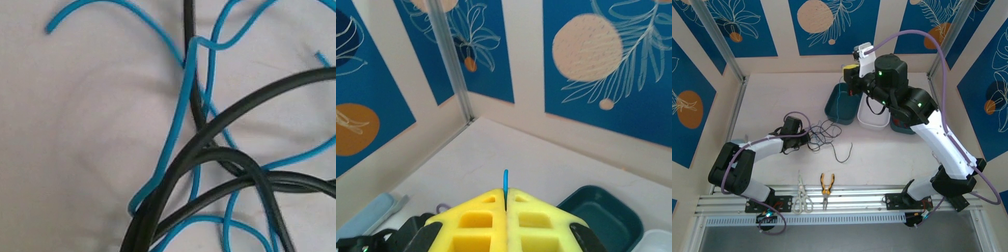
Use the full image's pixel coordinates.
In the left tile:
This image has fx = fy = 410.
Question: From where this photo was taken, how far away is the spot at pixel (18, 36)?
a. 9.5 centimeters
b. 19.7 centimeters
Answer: a. 9.5 centimeters

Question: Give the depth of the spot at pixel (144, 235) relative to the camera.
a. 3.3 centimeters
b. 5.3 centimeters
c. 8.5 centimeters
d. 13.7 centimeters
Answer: c. 8.5 centimeters

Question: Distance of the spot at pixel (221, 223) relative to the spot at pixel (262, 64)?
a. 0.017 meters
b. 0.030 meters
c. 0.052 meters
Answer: c. 0.052 meters

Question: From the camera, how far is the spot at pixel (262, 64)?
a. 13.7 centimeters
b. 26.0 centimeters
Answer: a. 13.7 centimeters

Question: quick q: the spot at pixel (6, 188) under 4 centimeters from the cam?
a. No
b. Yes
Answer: a. No

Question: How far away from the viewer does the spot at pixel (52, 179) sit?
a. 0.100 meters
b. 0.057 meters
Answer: a. 0.100 meters

